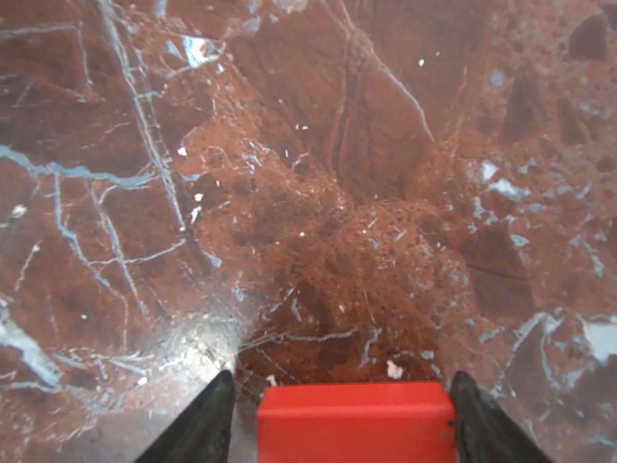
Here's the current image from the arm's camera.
**Question:** Which way should the end effector shift to line up with the orange block at (x=373, y=428), left or right?
**Answer:** Right.

